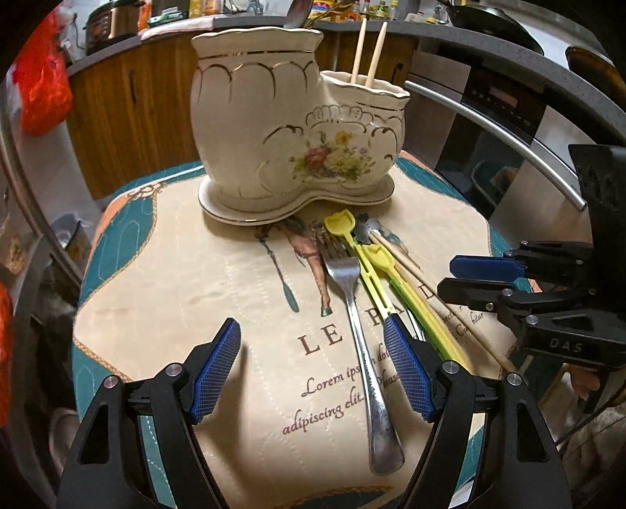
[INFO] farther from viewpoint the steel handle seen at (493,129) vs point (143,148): point (143,148)
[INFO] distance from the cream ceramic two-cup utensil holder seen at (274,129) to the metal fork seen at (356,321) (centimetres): 12.7
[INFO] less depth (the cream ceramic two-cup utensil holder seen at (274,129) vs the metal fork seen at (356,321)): cream ceramic two-cup utensil holder
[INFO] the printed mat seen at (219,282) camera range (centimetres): 15.7
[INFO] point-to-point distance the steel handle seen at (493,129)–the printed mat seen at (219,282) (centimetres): 47.4
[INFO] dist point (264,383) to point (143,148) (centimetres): 110.6
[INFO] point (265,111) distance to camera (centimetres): 11.5
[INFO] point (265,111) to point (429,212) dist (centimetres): 19.9
